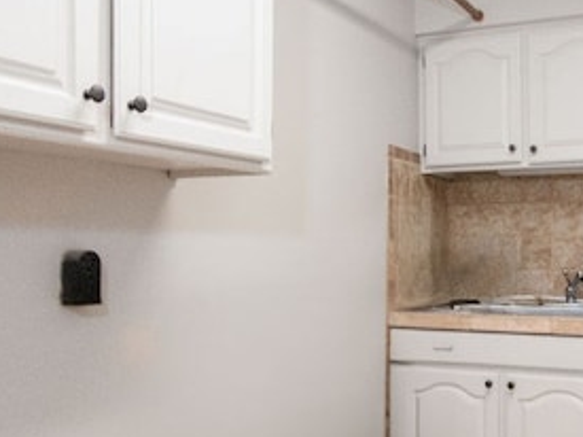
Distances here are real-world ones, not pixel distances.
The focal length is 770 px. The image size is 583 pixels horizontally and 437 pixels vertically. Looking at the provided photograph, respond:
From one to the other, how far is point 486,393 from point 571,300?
68 centimetres

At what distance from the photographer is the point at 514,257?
3567mm

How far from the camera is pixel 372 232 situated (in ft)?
10.2

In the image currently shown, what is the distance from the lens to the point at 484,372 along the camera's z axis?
294 cm

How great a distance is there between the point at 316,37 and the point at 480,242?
4.73 feet

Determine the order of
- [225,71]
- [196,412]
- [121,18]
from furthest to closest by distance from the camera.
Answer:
[196,412]
[225,71]
[121,18]

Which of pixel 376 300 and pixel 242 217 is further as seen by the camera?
pixel 376 300

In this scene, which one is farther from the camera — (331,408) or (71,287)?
(331,408)

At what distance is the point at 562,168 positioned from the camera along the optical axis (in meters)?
3.23

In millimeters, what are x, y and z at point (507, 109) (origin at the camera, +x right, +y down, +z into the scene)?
(942, -473, 3272)

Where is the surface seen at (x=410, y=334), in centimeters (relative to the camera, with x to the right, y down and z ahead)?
(50, 48, 315)

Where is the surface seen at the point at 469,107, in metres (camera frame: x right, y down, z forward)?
(0.79, -0.49, 3.36)

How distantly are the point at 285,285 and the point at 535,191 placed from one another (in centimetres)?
156

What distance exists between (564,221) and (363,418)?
1333 millimetres

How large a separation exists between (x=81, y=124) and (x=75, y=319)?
57cm

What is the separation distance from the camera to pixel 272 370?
2467 millimetres

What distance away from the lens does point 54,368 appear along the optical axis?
171 cm

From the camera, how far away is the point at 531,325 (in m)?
2.85

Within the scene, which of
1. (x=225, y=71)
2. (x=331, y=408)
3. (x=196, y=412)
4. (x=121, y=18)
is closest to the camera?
(x=121, y=18)

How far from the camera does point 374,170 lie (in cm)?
313

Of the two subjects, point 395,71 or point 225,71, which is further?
point 395,71

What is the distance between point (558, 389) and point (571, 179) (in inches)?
43.3

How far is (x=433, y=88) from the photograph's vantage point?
3449 millimetres
